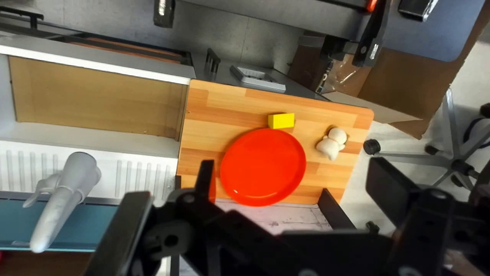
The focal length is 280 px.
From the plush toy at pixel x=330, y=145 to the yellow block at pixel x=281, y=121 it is 12.8 centimeters.
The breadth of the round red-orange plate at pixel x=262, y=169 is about 18.4 centimeters.
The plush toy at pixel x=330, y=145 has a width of 6.3 centimeters.
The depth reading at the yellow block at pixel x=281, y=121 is 54.7 centimeters.
